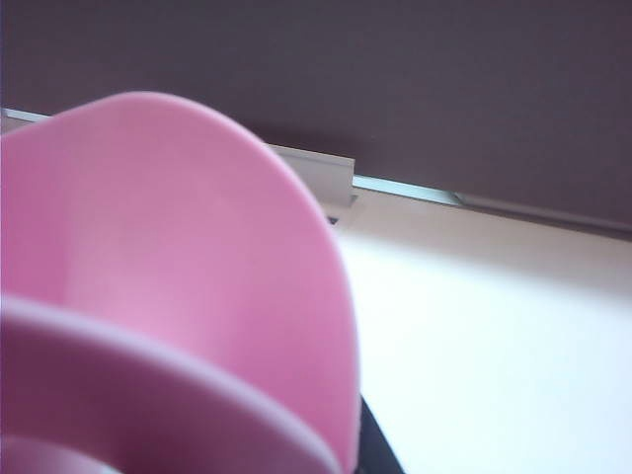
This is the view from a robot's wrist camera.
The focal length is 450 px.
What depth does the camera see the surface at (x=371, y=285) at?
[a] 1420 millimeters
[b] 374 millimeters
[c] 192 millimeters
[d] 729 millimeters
b
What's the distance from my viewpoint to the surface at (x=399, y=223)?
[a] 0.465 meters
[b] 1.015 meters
a
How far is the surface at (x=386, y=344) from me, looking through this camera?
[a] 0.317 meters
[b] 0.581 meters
a
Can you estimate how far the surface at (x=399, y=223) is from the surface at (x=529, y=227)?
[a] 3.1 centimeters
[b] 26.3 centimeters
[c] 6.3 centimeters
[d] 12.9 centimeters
d
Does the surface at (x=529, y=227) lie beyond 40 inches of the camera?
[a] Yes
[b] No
b
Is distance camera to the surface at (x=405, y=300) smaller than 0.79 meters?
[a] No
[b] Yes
b
